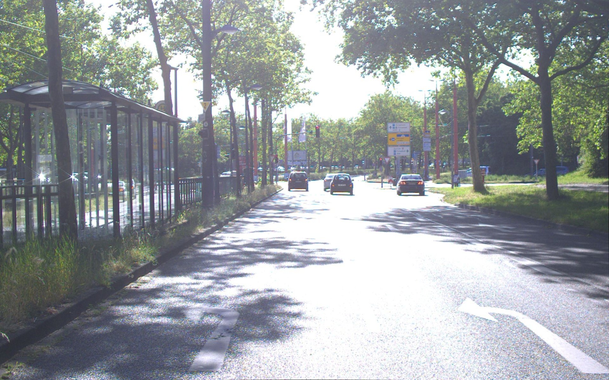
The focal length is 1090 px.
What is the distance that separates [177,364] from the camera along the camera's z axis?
27.4 feet

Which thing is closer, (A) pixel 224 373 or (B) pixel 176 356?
(A) pixel 224 373

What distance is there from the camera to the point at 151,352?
8.92 m

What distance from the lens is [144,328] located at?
34.0 ft

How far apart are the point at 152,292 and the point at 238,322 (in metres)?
2.78

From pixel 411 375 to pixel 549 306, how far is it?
4661mm

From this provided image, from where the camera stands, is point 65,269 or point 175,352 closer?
point 175,352

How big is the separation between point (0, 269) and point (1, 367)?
2.91 meters

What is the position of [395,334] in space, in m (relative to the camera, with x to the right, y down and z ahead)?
(0.86, 1.37, 10.13)

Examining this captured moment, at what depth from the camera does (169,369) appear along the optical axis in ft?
26.8

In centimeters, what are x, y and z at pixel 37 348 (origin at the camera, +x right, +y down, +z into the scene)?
(-219, 134, 898)

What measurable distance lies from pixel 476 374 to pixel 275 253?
38.7ft

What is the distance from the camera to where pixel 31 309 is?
383 inches

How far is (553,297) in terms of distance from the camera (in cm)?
1320

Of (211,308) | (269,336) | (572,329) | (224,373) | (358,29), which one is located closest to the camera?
(224,373)

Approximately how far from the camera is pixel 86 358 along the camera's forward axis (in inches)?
343

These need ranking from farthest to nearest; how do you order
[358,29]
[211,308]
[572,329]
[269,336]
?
[358,29] → [211,308] → [572,329] → [269,336]

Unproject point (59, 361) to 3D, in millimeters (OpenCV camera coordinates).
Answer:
(-1940, 1390, 8665)

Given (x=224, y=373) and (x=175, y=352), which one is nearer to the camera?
(x=224, y=373)

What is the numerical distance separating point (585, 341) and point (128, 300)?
17.5 ft

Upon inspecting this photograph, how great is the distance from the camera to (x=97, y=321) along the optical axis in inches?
424

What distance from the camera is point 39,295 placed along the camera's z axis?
1023 cm

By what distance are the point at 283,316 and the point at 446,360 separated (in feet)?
9.29
